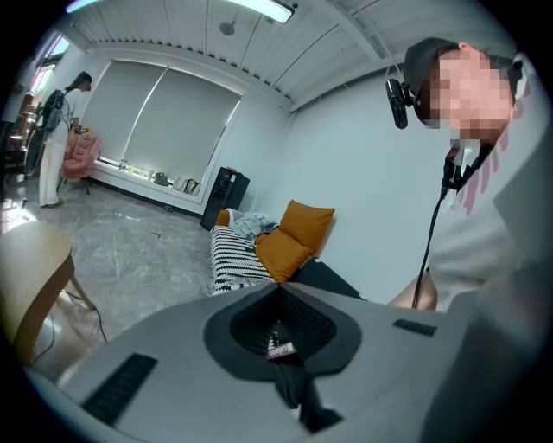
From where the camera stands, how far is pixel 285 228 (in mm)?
1172

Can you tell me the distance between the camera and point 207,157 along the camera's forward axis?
205.6 cm

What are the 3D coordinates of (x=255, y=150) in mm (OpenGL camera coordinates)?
(-400, 1277, -2213)

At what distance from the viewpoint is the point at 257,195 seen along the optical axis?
2472 mm

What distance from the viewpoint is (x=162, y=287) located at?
748 mm

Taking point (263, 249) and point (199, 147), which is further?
point (199, 147)

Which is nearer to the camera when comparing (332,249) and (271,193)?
(332,249)

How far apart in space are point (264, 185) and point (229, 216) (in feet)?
3.471

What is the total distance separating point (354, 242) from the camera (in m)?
0.770

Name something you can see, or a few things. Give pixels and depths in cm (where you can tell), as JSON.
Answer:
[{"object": "black cabinet", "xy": [226, 189], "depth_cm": 185.0}, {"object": "lit strip lamp", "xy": [263, 8]}, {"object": "white panelled ceiling", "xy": [174, 35]}]

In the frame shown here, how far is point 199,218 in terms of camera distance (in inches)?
87.21

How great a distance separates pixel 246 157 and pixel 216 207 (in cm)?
104.9

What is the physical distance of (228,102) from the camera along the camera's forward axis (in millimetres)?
1855

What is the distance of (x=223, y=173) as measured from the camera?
1850 mm

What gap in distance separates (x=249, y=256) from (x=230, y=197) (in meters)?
1.105

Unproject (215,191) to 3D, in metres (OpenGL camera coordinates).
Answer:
(-0.957, 0.435, -1.896)

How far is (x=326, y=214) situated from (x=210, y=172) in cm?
206.8

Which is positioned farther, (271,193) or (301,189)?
(271,193)
